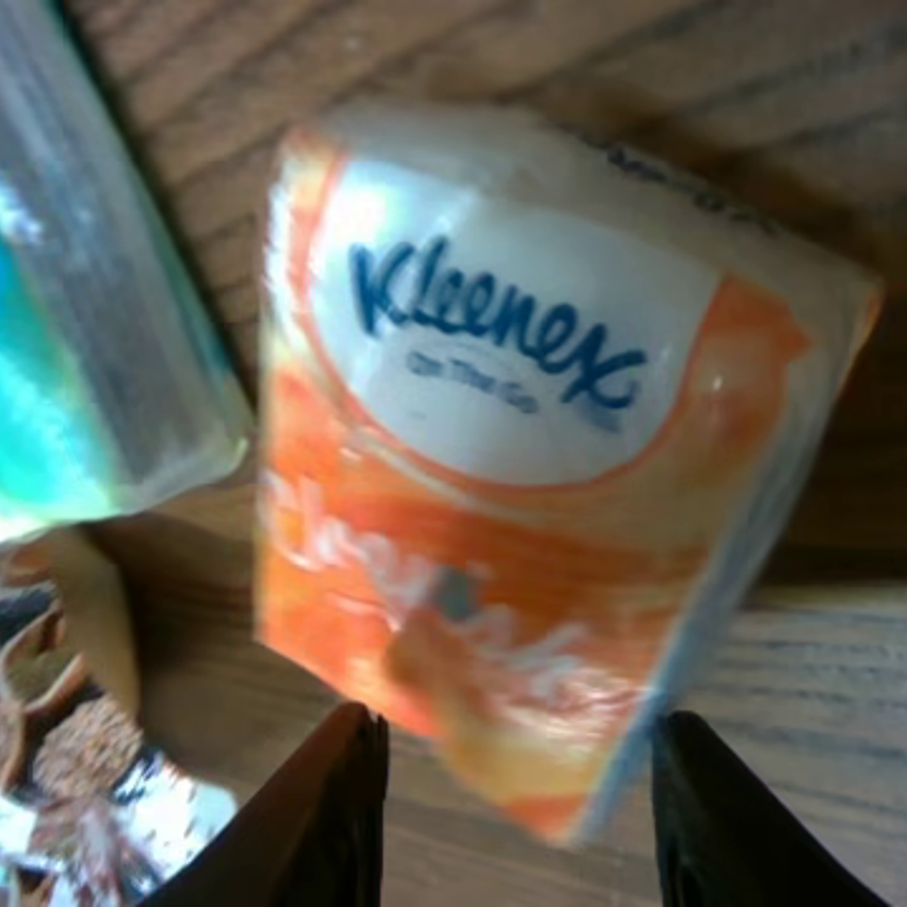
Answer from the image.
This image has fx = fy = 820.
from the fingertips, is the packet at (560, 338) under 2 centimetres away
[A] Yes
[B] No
[B]
